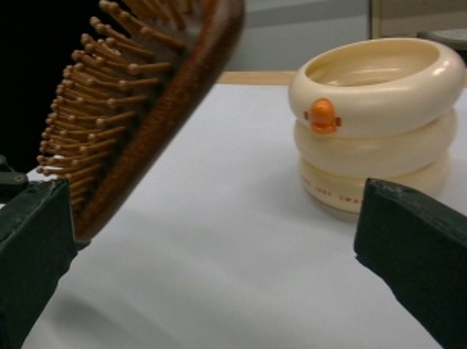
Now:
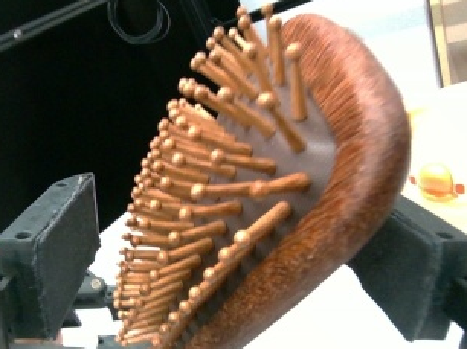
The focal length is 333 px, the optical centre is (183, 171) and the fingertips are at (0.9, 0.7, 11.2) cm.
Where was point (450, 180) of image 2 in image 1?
[332, 113]
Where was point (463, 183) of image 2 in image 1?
[340, 117]
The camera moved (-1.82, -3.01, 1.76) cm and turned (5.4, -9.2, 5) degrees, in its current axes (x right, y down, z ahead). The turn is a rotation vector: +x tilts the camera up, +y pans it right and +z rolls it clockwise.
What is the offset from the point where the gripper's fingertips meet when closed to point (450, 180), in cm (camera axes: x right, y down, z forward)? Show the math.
Match in image 1: (332, 113)
Lens distortion: small
With the camera's turn undone = (332, 113) rotated by (-5.4, 9.2, -5) degrees = (394, 125)
Parallax in x = 394 − 450 = -56 px
Pixels from centre = 394 − 183 = 211 px
Depth = (focal length × move right − pixels from centre × move ahead) / parallax = (333 × (-1.82) − 211 × 1.76) / (-56) = (-606.06 − 371.36) / (-56) = -977.42 / (-56) = 17.5 cm
Right of the camera ≈ 14.2 cm
Down from the camera ≈ 0.5 cm
Offset = (right, down, depth) − fingertips = (14.2, 0.5, 17.5) − (0.9, 0.7, 11.2) = (13.3, -0.2, 6.3) cm
Between the fingers? no
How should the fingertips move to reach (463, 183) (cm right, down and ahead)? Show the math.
Match in image 1: (340, 117)
Lens distortion: small
With the camera's turn undone = (340, 117) rotated by (-5.4, 9.2, -5) degrees = (404, 128)
Parallax in x = 404 − 463 = -59 px
Pixels from centre = 404 − 183 = 221 px
Depth = (focal length × move right − pixels from centre × move ahead) / parallax = (333 × (-1.82) − 221 × 1.76) / (-59) = (-606.06 − 388.96) / (-59) = -995.02 / (-59) = 16.9 cm
Right of the camera ≈ 14.4 cm
Down from the camera ≈ 0.6 cm
Offset = (right, down, depth) − fingertips = (14.4, 0.6, 16.9) − (0.9, 0.7, 11.2) = (13.5, -0.1, 5.7) cm
Between the fingers? no
